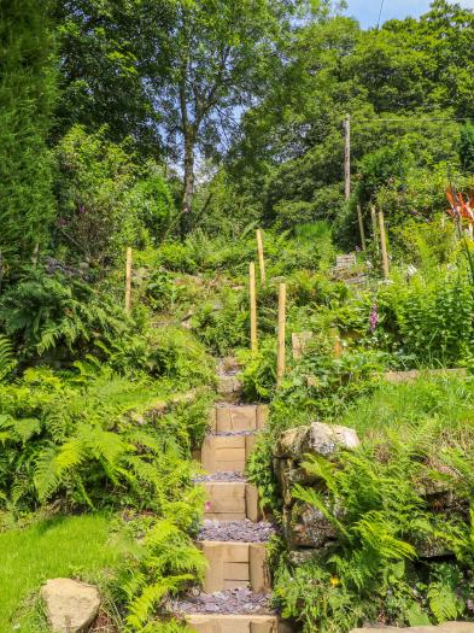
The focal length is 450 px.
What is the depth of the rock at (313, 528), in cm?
290.6
